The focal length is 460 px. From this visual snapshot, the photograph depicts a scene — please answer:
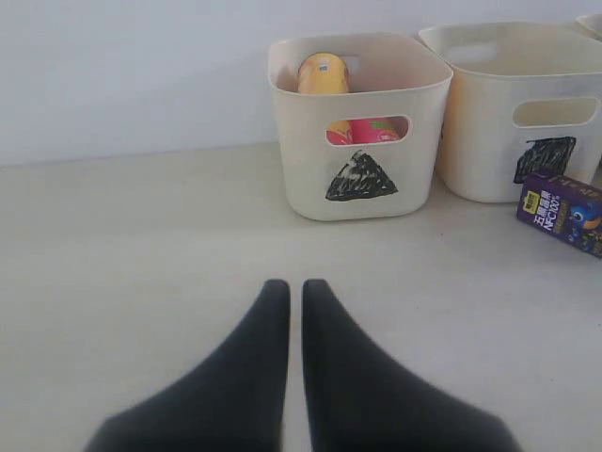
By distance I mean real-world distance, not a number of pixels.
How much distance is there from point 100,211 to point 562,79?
0.508 metres

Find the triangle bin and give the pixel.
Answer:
(362, 123)

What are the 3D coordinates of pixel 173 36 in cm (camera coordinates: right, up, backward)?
(-16.6, 22.3, -61.8)

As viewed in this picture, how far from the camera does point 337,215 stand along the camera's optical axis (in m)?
0.498

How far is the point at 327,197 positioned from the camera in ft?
1.587

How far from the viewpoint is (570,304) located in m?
0.380

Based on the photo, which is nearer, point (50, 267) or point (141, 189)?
point (50, 267)

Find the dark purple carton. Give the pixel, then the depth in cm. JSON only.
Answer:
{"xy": [563, 210], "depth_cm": 43.6}

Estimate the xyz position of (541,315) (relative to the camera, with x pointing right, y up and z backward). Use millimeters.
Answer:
(193, -88, -373)

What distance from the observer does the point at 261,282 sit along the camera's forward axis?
16.87 inches

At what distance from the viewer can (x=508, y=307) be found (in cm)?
38.2

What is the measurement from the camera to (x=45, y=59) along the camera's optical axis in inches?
24.36

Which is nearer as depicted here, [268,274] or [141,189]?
[268,274]

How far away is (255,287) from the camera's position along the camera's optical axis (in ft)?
1.392

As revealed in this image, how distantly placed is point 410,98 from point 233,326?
25.2 centimetres

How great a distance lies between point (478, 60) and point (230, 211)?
40.9cm

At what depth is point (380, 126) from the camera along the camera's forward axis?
20.81 inches

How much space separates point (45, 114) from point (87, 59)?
0.105 metres

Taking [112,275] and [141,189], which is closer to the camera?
[112,275]
